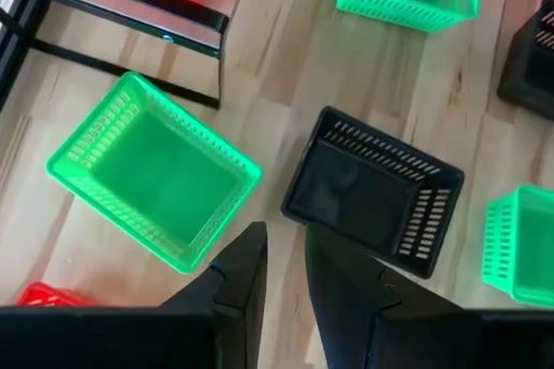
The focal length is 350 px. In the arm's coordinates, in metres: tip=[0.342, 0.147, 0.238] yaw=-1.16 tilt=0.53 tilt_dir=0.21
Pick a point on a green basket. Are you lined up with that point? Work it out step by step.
Green basket: at (165, 179)
Where the gripper would land: (243, 238)
Offset right in the image: about -0.080 m
Offset up in the image: about 0.060 m
Image right, in the arm's axes = (cos(yaw), sin(yaw)) = (cos(-1.16), sin(-1.16)) = (0.399, -0.917)
Image up, in the arm's axes = (-sin(yaw), cos(yaw)) = (0.917, 0.399)
Move = offset right * image right + offset up * image up = -0.080 * (0.399, -0.917) + 0.060 * (0.917, 0.399) = (0.023, 0.097) m
Goal = tip + move = (0.342, 0.147) + (0.023, 0.097) = (0.365, 0.244) m
Length of the move = sqrt(0.023^2 + 0.097^2) = 0.100 m
Lined up (within 0.02 m)? 0.100 >= 0.02, so no
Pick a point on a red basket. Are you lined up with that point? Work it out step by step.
Red basket: at (41, 295)
Where the gripper would land: (243, 238)
Offset right in the image: about -0.187 m
Offset up in the image: about -0.051 m
Image right, in the arm's axes = (cos(yaw), sin(yaw)) = (cos(-1.16), sin(-1.16)) = (0.399, -0.917)
Image up, in the arm's axes = (-sin(yaw), cos(yaw)) = (0.917, 0.399)
Move = offset right * image right + offset up * image up = -0.187 * (0.399, -0.917) + (-0.051) * (0.917, 0.399) = (-0.121, 0.151) m
Goal = tip + move = (0.342, 0.147) + (-0.121, 0.151) = (0.221, 0.298) m
Length of the move = sqrt((-0.121)^2 + 0.151^2) = 0.193 m
Lined up (within 0.02 m)? 0.193 >= 0.02, so no
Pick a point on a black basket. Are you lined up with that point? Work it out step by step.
Black basket: at (373, 188)
Where the gripper would land: (243, 238)
Offset right in the image: about 0.142 m
Offset up in the image: about 0.055 m
Image right, in the arm's axes = (cos(yaw), sin(yaw)) = (cos(-1.16), sin(-1.16)) = (0.399, -0.917)
Image up, in the arm's axes = (-sin(yaw), cos(yaw)) = (0.917, 0.399)
Move = offset right * image right + offset up * image up = 0.142 * (0.399, -0.917) + 0.055 * (0.917, 0.399) = (0.107, -0.108) m
Goal = tip + move = (0.342, 0.147) + (0.107, -0.108) = (0.449, 0.039) m
Length of the move = sqrt(0.107^2 + (-0.108)^2) = 0.152 m
Lined up (within 0.02 m)? 0.152 >= 0.02, so no
